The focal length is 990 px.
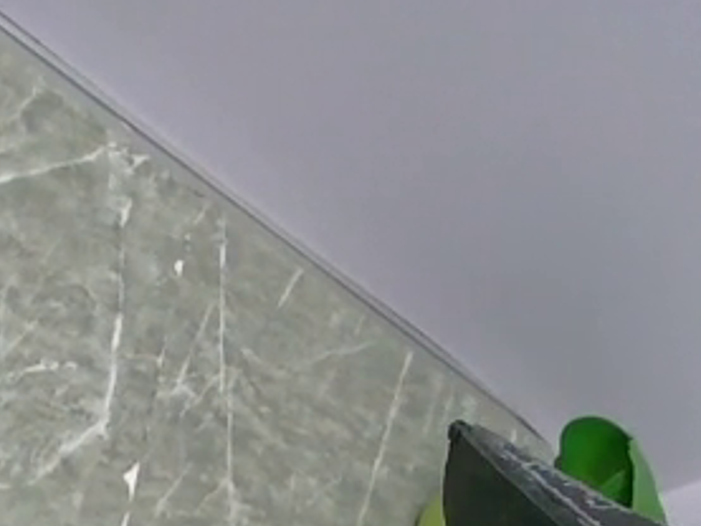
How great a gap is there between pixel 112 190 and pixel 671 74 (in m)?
0.429

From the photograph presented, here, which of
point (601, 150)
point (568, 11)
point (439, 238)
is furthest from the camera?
point (439, 238)

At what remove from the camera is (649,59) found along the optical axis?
0.780 metres

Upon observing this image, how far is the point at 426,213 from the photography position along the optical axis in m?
0.902

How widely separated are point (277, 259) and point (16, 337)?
1.006 ft

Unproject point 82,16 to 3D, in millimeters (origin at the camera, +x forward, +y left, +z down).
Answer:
(772, 212, -195)

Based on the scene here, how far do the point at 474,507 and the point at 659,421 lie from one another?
0.989 metres

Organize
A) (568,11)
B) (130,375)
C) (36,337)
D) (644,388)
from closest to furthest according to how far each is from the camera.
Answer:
1. (36,337)
2. (130,375)
3. (568,11)
4. (644,388)

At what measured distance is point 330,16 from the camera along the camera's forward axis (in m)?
0.765

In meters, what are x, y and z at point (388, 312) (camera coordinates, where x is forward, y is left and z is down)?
(0.975, -0.034, 0.049)

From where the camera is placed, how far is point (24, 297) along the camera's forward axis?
2.100ft

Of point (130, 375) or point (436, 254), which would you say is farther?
point (436, 254)

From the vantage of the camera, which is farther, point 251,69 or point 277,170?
point 277,170

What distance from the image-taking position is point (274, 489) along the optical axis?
73.6 centimetres

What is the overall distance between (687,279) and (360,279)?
0.945 ft

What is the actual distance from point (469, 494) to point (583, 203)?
769mm

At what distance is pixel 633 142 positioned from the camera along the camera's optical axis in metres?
0.835

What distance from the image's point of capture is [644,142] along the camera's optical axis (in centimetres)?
83.4

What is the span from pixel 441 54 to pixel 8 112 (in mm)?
330

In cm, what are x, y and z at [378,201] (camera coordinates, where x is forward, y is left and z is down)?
(89.3, -2.2, -5.4)

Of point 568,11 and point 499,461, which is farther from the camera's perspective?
point 568,11

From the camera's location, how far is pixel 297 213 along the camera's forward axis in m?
0.907

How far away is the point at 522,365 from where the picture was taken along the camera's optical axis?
40.71 inches
